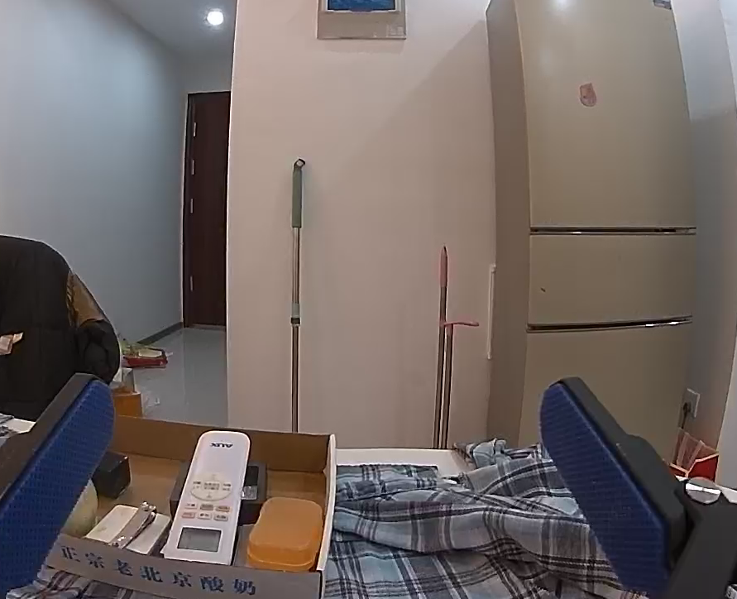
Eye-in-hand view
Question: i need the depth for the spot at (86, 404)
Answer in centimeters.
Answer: Close to 9.2 cm.

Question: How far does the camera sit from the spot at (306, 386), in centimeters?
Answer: I'd estimate 176.8 cm.

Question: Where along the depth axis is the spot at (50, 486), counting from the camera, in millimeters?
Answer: 75 mm from the camera.

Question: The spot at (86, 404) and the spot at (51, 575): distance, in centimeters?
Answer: I get 26.0 cm.

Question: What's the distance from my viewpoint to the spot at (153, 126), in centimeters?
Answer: That's 359.0 cm.

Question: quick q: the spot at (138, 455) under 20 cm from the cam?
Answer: nope

